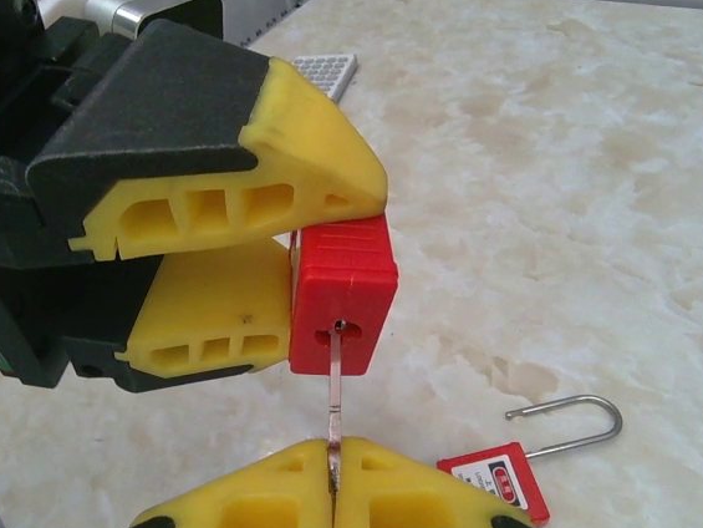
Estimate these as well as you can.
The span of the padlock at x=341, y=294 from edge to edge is 0.021 meters.
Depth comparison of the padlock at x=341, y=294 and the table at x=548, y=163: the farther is the table.
